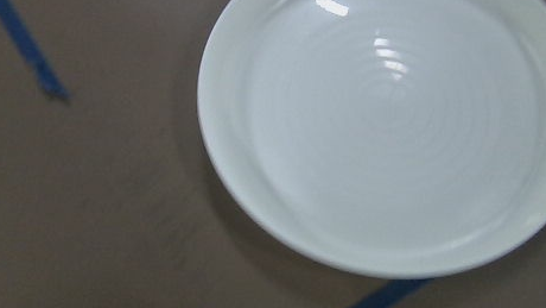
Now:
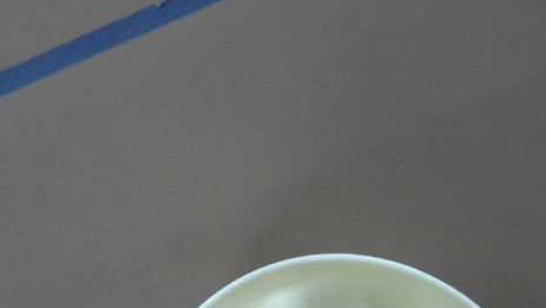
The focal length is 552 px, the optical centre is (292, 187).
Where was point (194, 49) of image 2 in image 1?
out of view
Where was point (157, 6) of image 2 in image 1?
out of view
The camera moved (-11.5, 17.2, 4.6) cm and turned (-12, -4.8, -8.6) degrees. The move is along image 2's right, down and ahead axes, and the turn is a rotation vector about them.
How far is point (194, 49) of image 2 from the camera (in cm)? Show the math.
Match in image 1: out of view, so can't triangulate
Depth ≈ 20.9 cm
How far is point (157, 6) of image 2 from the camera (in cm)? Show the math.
Match in image 1: out of view, so can't triangulate
Depth ≈ 21.1 cm
